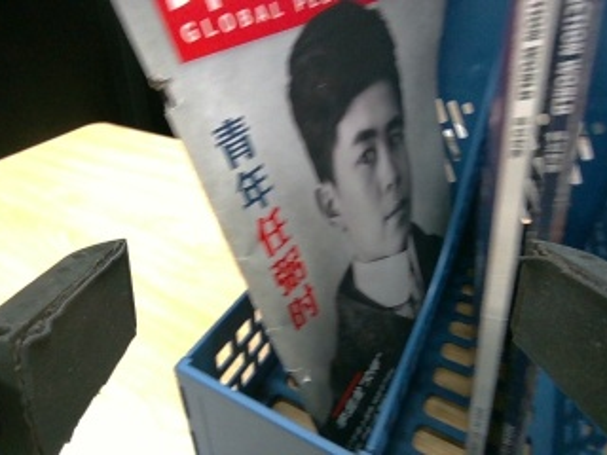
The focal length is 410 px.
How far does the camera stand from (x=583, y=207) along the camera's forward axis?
305 mm

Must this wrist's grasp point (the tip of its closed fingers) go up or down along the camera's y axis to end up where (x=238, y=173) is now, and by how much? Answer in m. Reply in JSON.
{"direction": "up", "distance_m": 0.027}

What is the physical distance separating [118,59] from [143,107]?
0.184 meters

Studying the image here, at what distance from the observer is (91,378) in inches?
2.89

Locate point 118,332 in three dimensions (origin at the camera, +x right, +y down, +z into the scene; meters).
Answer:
(-0.038, 0.022, 0.084)

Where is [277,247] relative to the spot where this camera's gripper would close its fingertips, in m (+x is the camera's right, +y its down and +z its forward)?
(-0.015, 0.002, 0.060)

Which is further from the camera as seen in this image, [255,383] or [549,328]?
[255,383]

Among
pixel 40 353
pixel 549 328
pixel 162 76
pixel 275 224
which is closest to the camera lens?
pixel 40 353

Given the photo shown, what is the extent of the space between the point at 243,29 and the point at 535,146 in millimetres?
113

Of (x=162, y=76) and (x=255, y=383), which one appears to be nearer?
(x=162, y=76)

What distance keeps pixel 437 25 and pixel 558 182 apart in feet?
0.625

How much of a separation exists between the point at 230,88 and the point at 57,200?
1.271 feet

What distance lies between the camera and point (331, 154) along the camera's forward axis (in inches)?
8.07

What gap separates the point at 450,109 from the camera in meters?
0.309

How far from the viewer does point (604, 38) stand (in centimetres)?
25.3

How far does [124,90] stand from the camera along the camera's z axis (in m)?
1.548

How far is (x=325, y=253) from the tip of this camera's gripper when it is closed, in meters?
0.087

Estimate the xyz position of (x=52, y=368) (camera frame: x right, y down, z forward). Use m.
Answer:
(-0.039, 0.022, 0.062)

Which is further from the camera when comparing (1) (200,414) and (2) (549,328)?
(1) (200,414)

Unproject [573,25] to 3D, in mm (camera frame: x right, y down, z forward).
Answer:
(65, -49, 101)

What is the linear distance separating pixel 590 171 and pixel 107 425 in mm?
356

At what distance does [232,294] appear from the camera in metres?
0.332

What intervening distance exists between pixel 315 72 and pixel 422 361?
0.194 meters

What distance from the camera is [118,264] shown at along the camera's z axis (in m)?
0.083

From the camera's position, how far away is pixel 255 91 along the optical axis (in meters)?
0.165

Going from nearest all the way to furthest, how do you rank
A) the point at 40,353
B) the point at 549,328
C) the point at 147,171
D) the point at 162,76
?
the point at 40,353, the point at 549,328, the point at 162,76, the point at 147,171

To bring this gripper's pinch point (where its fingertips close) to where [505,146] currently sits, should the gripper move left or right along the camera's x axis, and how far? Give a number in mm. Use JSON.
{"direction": "right", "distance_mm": 55}
